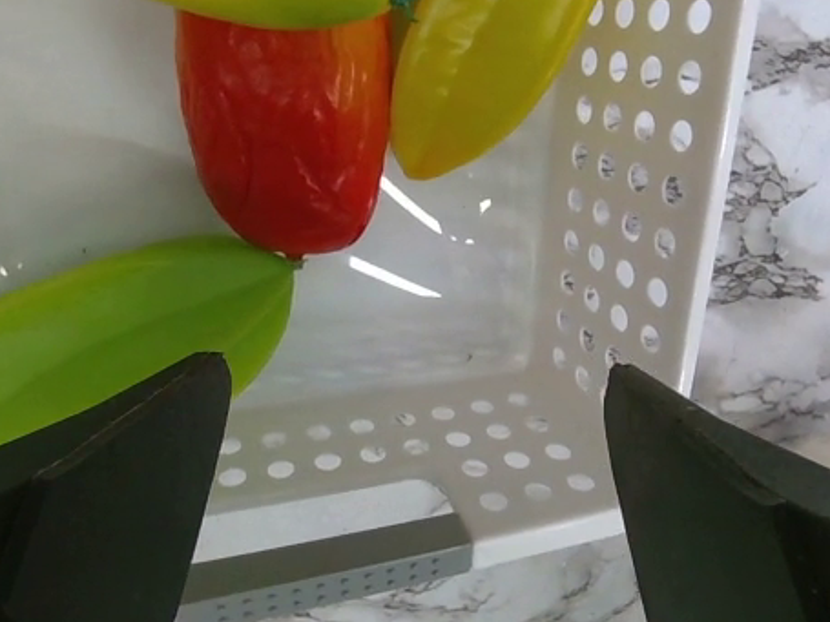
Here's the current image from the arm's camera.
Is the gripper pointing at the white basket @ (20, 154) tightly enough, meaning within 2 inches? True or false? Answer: False
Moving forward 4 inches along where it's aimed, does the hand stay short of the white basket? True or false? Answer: False
